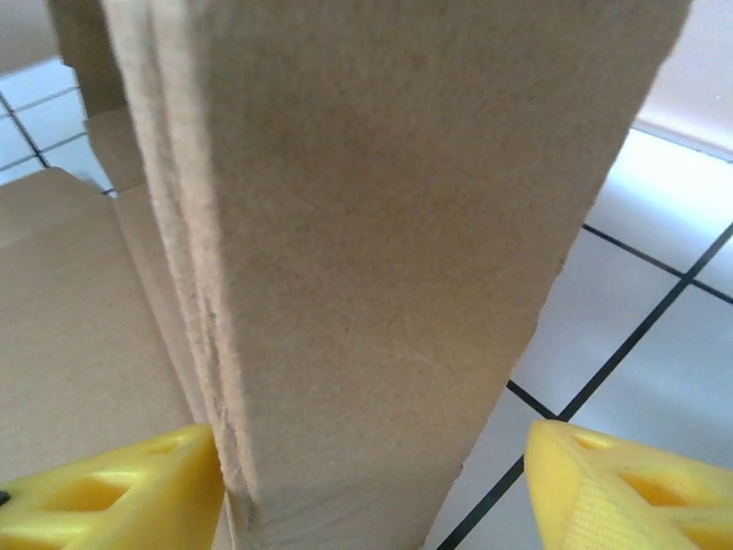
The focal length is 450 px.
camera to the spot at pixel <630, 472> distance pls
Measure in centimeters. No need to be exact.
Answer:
Roughly 7cm.
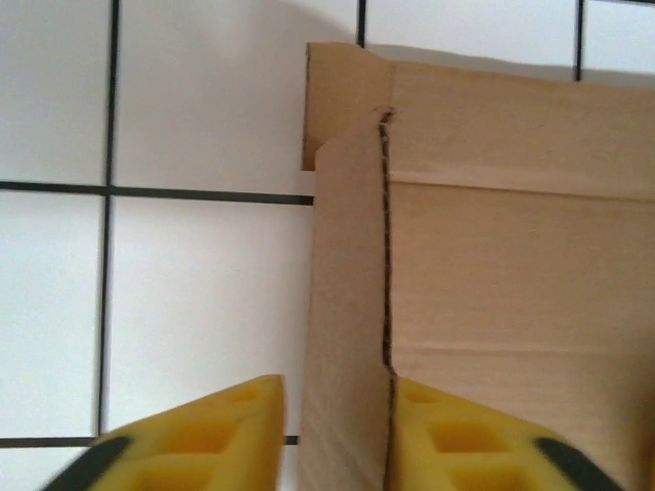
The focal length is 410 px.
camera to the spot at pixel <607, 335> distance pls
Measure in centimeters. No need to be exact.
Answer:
Roughly 18cm.
